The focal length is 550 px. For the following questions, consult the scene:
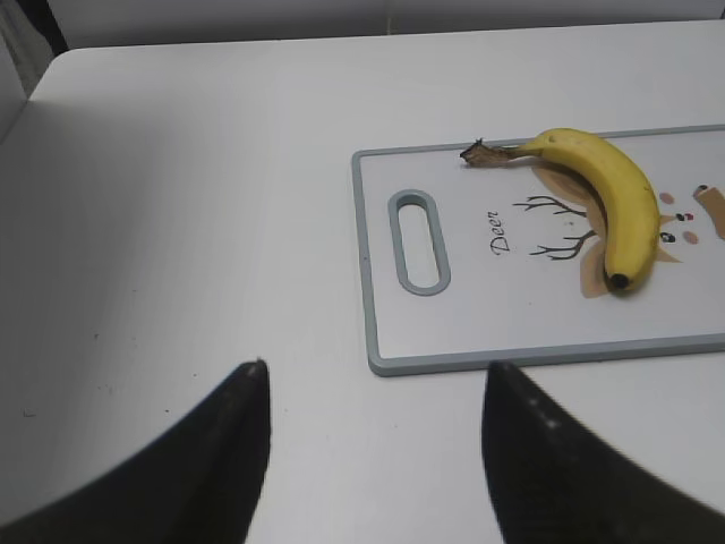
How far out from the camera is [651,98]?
0.566 metres

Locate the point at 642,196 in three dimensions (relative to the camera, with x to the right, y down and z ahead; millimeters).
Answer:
(211, -44, 427)

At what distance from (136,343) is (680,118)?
526 mm

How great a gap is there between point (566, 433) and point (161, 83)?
2.009 ft

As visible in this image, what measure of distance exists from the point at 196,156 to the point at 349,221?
0.169 meters

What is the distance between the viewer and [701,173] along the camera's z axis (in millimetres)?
486

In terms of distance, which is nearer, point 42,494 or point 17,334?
point 42,494

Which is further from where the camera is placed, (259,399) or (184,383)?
(184,383)

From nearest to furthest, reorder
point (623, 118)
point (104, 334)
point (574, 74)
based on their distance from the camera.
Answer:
point (104, 334) → point (623, 118) → point (574, 74)

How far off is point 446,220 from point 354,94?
203 mm

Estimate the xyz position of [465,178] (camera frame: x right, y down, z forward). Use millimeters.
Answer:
(87, -67, 490)

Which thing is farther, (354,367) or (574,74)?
(574,74)

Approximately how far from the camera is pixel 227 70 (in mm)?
617

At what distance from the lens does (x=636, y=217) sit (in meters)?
0.417

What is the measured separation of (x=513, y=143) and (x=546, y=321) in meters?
0.195

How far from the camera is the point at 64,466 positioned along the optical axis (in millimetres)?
340

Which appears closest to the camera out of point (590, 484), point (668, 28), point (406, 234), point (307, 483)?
point (590, 484)

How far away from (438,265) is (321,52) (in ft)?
1.102

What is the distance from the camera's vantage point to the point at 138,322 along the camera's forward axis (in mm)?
406

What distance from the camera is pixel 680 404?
0.359 meters

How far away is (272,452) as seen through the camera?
0.342 m

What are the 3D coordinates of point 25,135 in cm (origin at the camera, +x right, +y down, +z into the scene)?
(-33.5, -11.7, 55.2)

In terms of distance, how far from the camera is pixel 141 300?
41.8 cm
